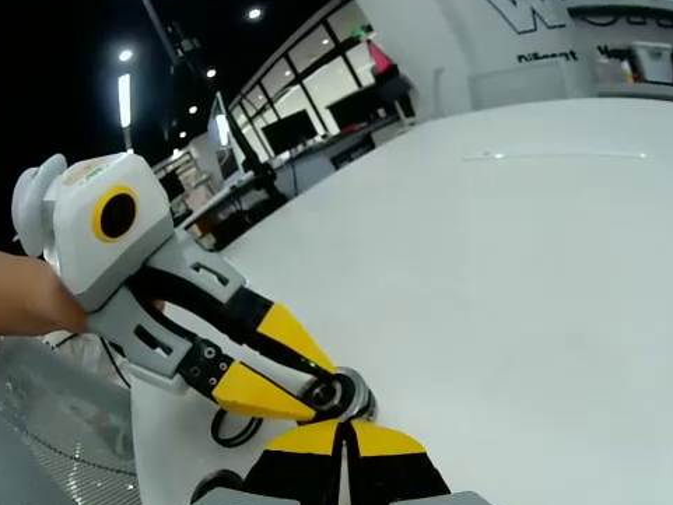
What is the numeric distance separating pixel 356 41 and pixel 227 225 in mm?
2559

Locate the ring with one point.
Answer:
[227,432]

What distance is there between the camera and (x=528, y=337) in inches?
5.12

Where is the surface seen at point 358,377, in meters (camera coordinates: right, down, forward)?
(0.011, 0.063, 0.141)

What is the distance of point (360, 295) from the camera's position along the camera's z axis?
24.2 cm

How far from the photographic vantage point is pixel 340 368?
14.9 cm

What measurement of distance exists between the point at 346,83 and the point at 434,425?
12.279ft

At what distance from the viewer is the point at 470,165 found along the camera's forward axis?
1.321 feet

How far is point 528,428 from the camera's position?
0.090 metres

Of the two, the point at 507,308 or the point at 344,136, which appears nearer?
the point at 507,308

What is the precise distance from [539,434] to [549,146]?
42.9 centimetres

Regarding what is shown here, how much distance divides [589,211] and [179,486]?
38.4cm

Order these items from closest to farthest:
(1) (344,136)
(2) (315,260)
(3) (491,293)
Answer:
1. (3) (491,293)
2. (2) (315,260)
3. (1) (344,136)

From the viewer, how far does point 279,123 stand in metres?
2.375

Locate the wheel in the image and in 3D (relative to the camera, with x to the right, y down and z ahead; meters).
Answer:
(349, 399), at (0.006, 0.071, 0.131)

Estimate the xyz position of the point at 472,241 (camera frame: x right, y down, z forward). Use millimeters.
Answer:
(116, -11, 234)

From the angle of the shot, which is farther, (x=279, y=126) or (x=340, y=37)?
(x=340, y=37)

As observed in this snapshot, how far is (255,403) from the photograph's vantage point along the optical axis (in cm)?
11.9

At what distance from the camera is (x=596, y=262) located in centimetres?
14.1
